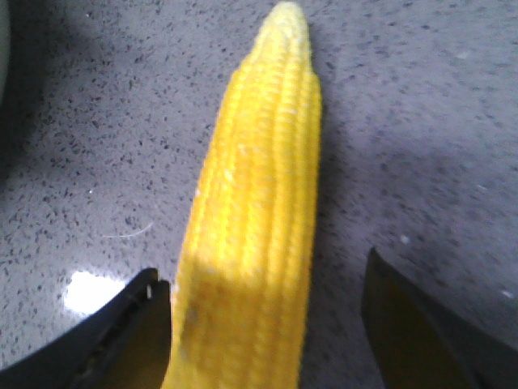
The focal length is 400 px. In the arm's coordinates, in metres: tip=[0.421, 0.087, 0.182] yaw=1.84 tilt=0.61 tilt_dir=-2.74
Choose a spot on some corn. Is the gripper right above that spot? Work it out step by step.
Corn: pixel (255, 235)
Spot straight below the gripper: (271, 293)
Error right in the picture ≈ -0.005 m
Error up in the picture ≈ 0.019 m
Picture right, in the arm's axes = (cos(yaw), sin(yaw)) = (cos(1.84), sin(1.84)) = (-0.266, 0.964)
Picture up, in the arm's axes = (-sin(yaw), cos(yaw)) = (-0.964, -0.266)
Move = error right × picture right + error up × picture up = -0.005 × (-0.266, 0.964) + 0.019 × (-0.964, -0.266) = (-0.017, -0.010) m
Target = tip + move = (0.421, 0.087) + (-0.017, -0.010) = (0.404, 0.077) m
Distance to move = √((-0.017)² + (-0.010)²) = 0.01972 m
Lined up (within 0.02 m)? 0.01972 < 0.02, so yes
